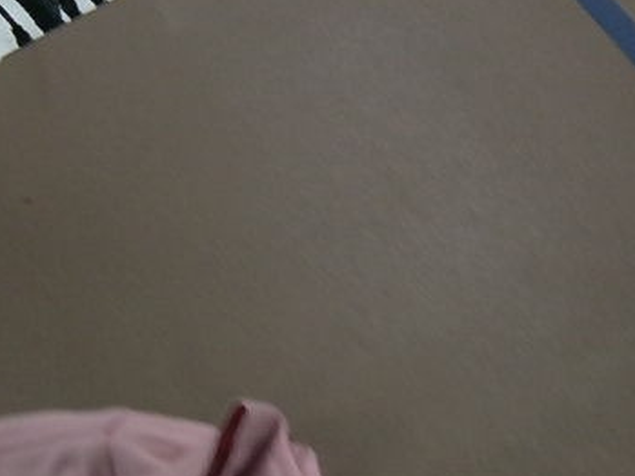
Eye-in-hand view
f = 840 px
Between point 564,420 and point 142,57, which is nearer the lens?
Answer: Point 564,420.
Could you estimate how far point 617,249 is from the camera?
Answer: 10.1 in.
Straight-line distance, point 22,386 to point 506,186?
Answer: 6.9 in.
Find which of point 22,386 and point 479,415 lies farther from the camera.
Answer: Point 22,386.
Point 142,57 to point 564,420, how far?
Answer: 8.6 in.
What's the range from the camera to point 159,140?
Answer: 12.7 in.
